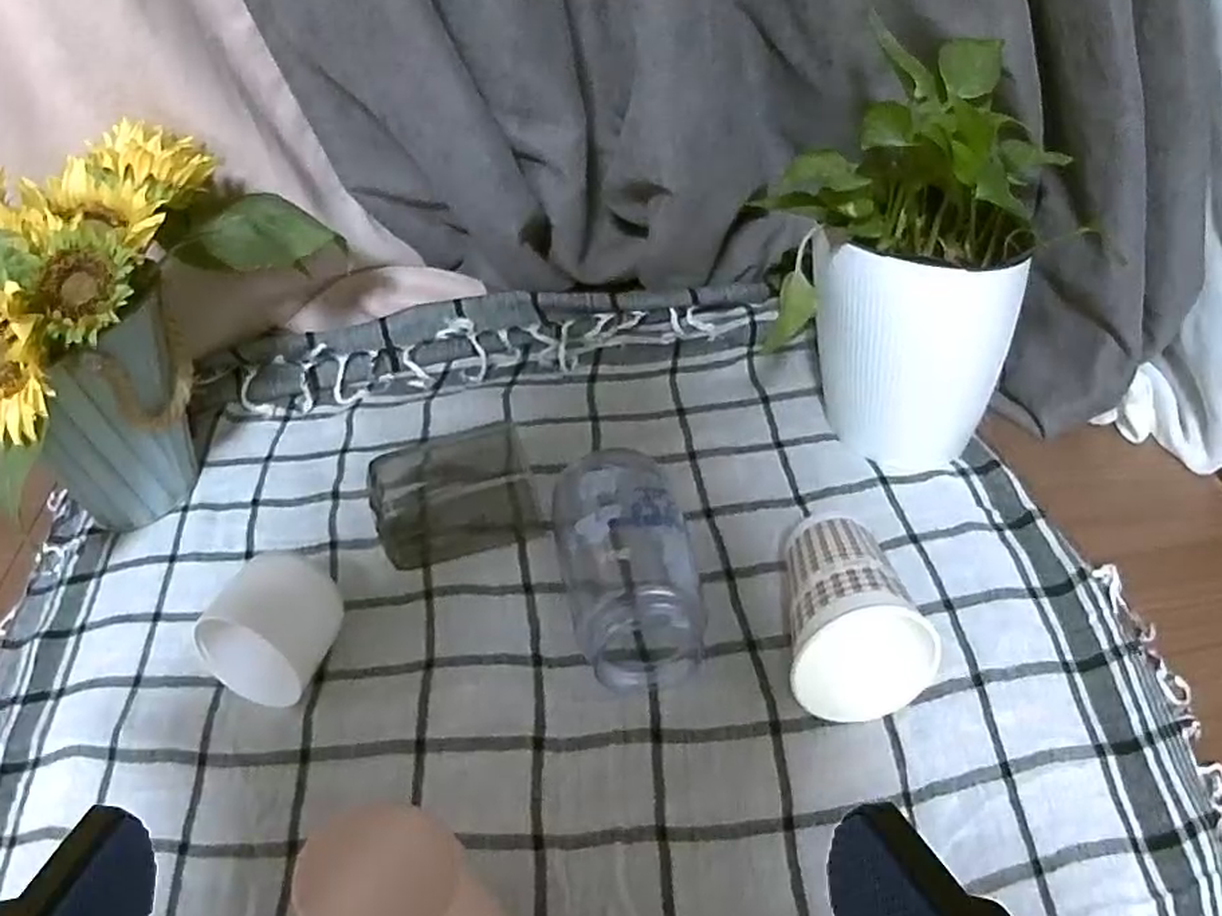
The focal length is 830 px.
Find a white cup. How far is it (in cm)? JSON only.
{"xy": [272, 624], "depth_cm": 40.8}
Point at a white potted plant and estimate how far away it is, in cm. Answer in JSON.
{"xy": [920, 236], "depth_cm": 43.1}
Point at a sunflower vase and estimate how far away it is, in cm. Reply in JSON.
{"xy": [116, 443], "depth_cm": 51.9}
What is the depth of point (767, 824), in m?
0.349
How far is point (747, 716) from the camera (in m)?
0.391
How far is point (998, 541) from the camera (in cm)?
43.6
